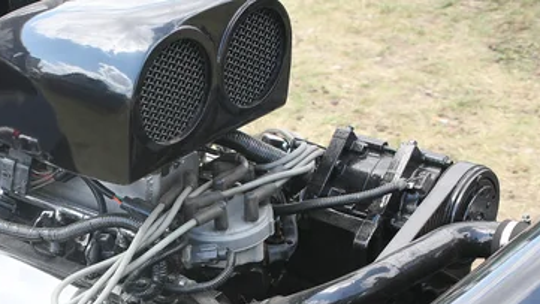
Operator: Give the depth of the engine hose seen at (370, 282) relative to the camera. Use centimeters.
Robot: 175.7 cm
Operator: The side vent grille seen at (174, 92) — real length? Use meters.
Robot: 0.128 m
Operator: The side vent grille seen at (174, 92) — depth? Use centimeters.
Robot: 177.1 cm
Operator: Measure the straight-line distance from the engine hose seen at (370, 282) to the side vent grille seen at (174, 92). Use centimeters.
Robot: 32.3 cm
